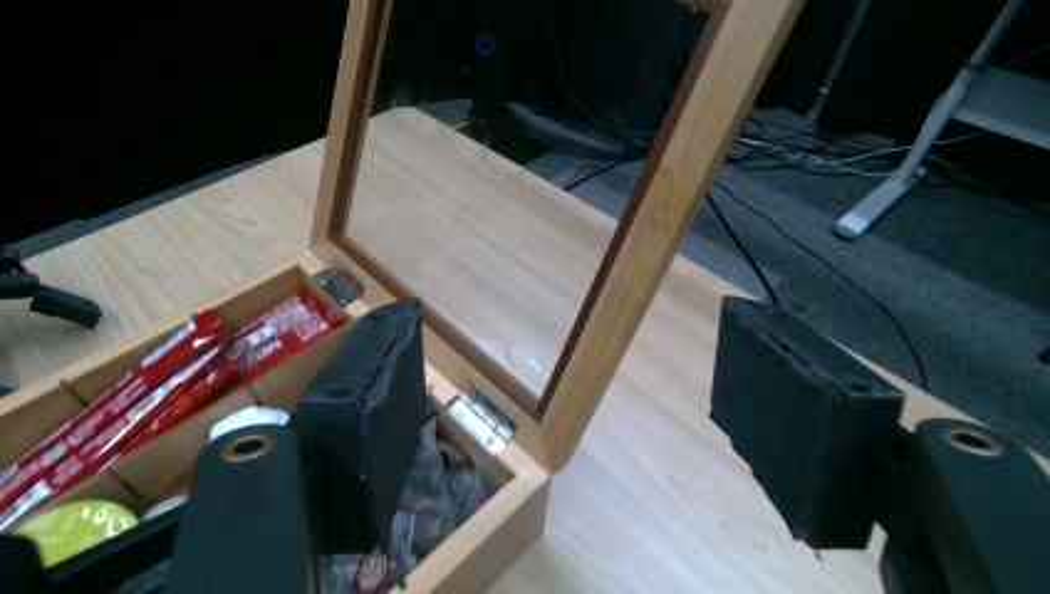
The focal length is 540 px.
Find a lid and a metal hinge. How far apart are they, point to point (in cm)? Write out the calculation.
Lid: at (533, 271), depth ≈ 26.7 cm
Metal hinge: at (491, 426), depth ≈ 27.4 cm
Offset across the image ≈ 8.2 cm
Depth offset = 27.4 - 26.7 = 0.7 cm
Total distance = √(offset across the image² + depth offset²) = √(8.2² + 0.7²) = 8.2 cm
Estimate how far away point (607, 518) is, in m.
0.32
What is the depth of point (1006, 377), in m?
1.19
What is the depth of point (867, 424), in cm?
6.8
